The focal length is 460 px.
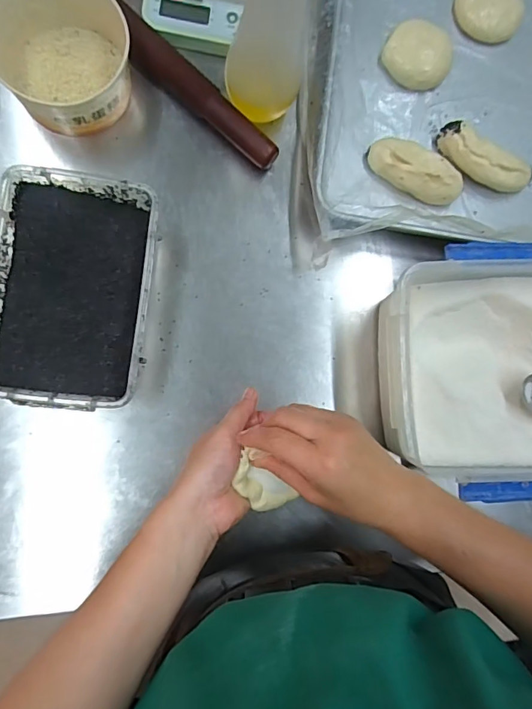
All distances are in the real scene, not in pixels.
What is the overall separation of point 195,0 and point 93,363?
41.0cm

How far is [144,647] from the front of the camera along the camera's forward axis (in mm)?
319

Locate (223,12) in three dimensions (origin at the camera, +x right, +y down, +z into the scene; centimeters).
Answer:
(-4.7, -37.4, 50.5)

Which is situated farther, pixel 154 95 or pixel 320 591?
pixel 154 95

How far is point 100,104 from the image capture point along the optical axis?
45.5 centimetres

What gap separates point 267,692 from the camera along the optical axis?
9.03 inches

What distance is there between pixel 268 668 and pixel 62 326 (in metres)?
0.336

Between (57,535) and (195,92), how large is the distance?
472mm

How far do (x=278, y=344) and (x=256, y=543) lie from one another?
212mm

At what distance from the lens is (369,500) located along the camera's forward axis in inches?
13.09

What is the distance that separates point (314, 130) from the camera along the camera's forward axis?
49.5 cm

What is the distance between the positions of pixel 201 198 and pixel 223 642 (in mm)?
416

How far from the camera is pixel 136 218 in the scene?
46.1 cm

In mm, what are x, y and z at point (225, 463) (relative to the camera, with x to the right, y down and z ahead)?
(-33, 88, 373)

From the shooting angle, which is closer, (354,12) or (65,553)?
(65,553)

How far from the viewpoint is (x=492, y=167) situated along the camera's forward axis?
1.714 feet

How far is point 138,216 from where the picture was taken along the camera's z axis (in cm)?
46.2

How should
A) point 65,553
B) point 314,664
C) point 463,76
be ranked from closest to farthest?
point 314,664
point 65,553
point 463,76

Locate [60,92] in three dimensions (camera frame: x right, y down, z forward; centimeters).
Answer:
(-21.8, -27.8, 49.0)

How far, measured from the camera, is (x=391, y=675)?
223 millimetres

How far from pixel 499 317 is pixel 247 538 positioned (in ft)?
1.155

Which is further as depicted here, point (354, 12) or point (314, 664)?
point (354, 12)

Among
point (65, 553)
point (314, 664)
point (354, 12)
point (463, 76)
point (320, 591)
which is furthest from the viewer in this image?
point (463, 76)
